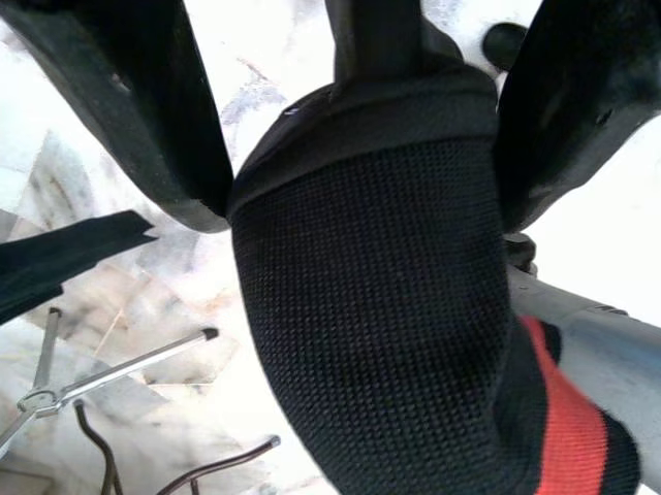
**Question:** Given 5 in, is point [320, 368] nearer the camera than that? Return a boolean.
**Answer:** true

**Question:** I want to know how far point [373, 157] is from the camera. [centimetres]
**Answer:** 6.3

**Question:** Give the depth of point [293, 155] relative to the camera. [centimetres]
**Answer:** 6.9

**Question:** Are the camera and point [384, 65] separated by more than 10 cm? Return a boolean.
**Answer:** false

